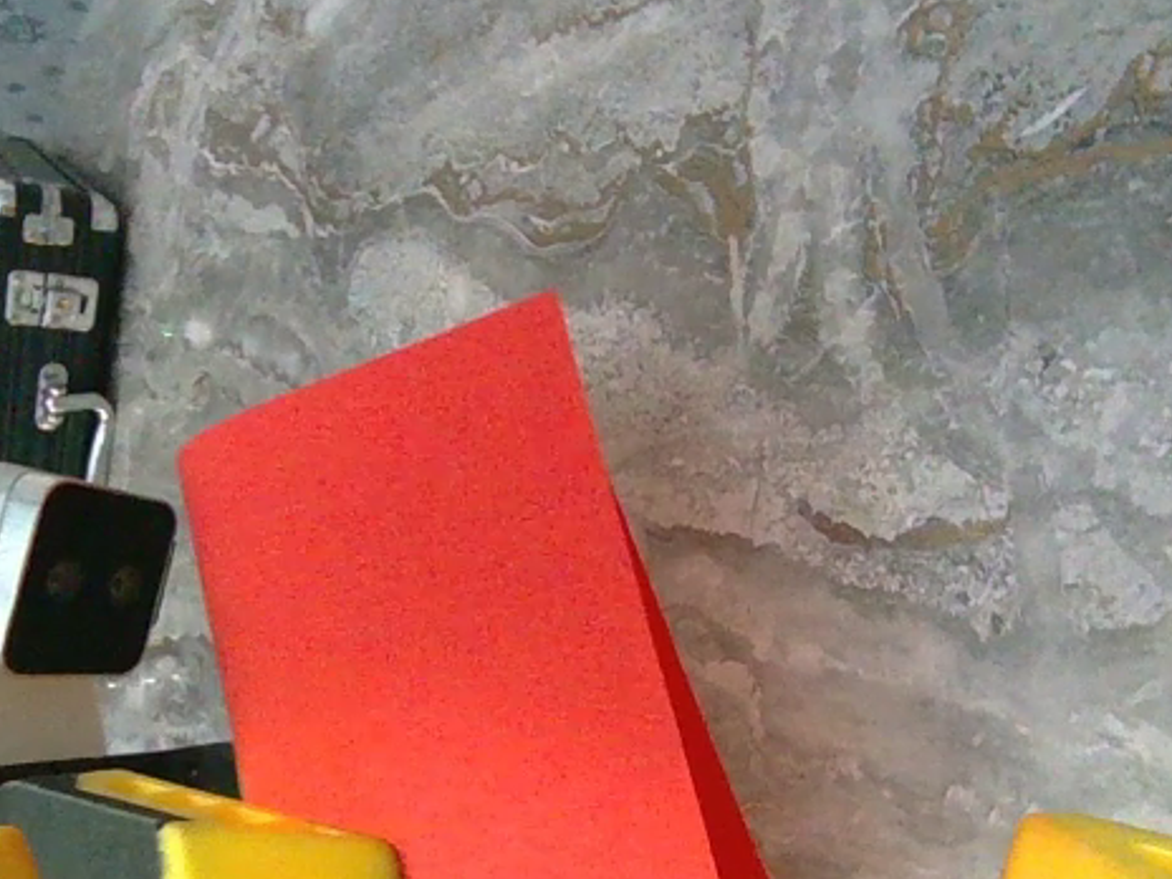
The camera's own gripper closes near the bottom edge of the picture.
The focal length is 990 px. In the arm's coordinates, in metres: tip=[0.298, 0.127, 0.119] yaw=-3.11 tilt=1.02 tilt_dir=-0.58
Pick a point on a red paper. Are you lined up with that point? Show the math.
Red paper: pixel (453, 678)
Going straight down, the gripper lands at: (1042, 739)
Error right in the image ≈ -0.067 m
Error up in the image ≈ 0.010 m
Image right, in the arm's axes = (cos(yaw), sin(yaw)) = (cos(-3.11), sin(-3.11)) = (-1.000, -0.032)
Image up, in the arm's axes = (-sin(yaw), cos(yaw)) = (0.032, -1.000)
Move = error right × image right + error up × image up = -0.067 × (-1.000, -0.032) + 0.010 × (0.032, -1.000) = (0.067, -0.008) m
Goal = tip + move = (0.298, 0.127) + (0.067, -0.008) = (0.365, 0.119) m
Length of the move = √(0.067² + (-0.008)²) = 0.067 m
Lined up (within 0.02 m)? 0.067 ≥ 0.02, so no
